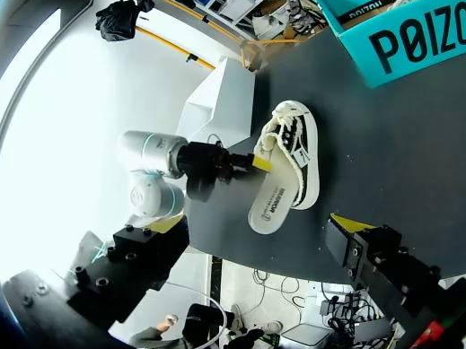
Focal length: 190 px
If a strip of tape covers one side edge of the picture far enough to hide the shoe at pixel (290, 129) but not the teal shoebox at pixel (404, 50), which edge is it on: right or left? Left
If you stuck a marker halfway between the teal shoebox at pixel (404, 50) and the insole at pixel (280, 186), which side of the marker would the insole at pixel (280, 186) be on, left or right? Left
